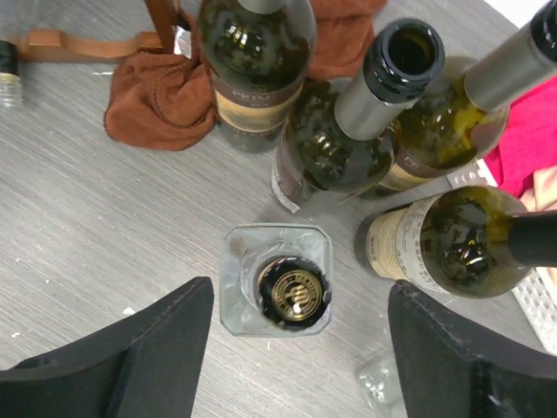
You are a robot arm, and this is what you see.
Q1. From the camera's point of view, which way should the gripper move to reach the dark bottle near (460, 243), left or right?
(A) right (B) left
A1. A

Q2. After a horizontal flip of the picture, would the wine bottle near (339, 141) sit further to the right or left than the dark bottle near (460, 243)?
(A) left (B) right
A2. B

